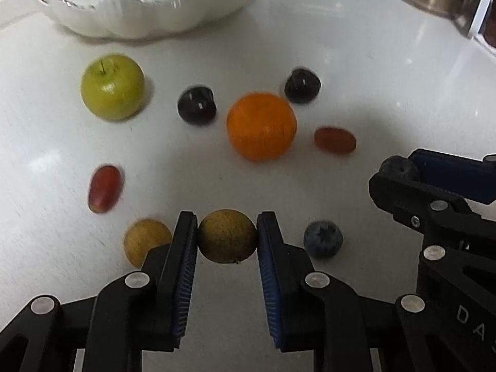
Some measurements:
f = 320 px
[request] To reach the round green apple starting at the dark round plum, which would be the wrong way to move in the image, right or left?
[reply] right
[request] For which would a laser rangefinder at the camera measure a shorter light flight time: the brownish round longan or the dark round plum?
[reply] the brownish round longan
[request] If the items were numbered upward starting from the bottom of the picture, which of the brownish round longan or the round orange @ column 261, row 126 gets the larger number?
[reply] the round orange
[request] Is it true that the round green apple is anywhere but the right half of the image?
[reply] yes
